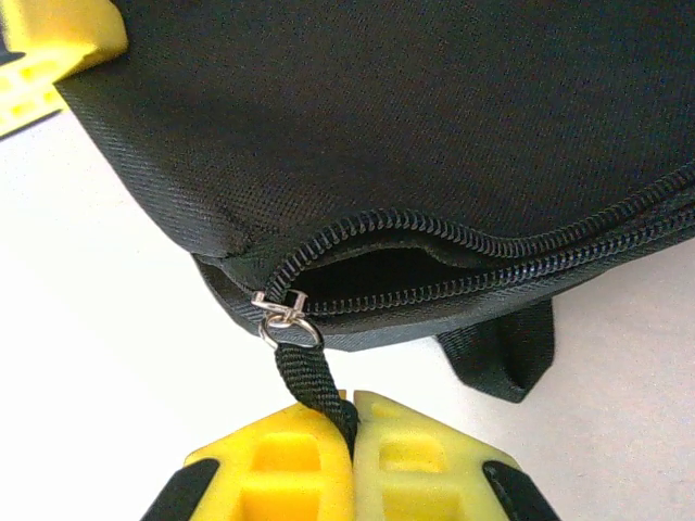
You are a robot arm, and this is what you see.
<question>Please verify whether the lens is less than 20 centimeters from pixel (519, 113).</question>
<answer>Yep</answer>
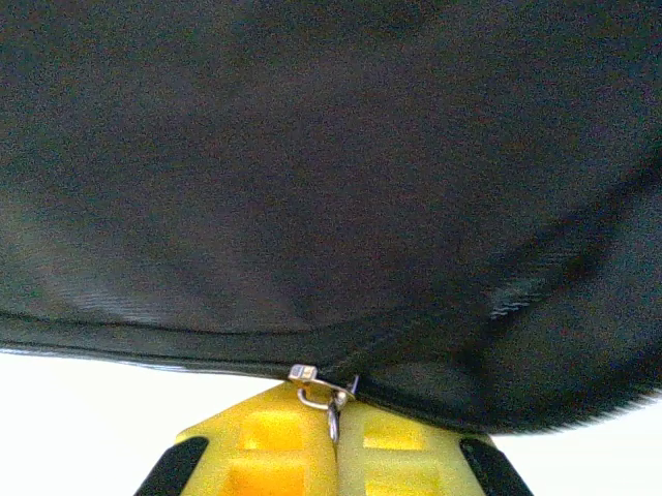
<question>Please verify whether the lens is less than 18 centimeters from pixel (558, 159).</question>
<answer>Yep</answer>
